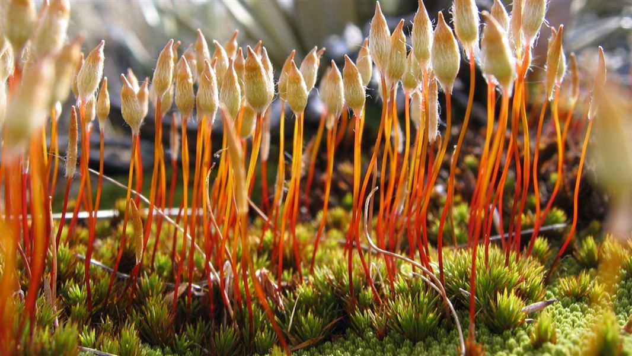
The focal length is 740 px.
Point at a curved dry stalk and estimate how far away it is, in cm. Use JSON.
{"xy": [174, 225], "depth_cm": 9.5}
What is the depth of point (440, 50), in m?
0.08
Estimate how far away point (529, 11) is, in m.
0.08
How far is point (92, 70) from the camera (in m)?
0.08
